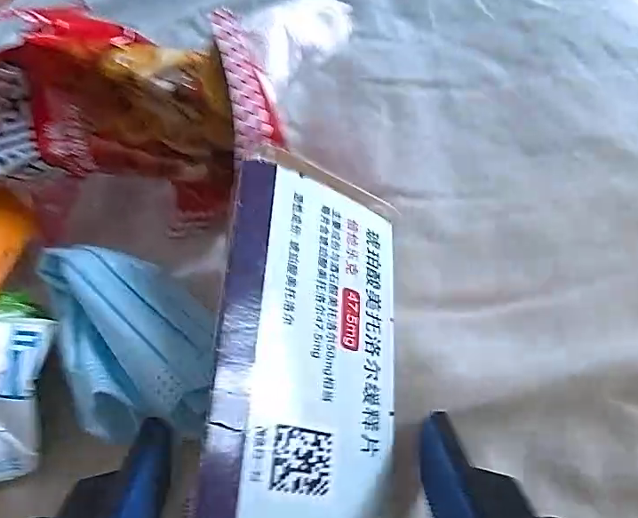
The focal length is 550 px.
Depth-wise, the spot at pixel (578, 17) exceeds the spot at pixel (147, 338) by 4.6 centimeters.
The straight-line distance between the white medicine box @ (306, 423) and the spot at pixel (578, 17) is 16.6 centimeters.
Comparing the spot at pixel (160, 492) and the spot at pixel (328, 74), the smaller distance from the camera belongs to the spot at pixel (160, 492).
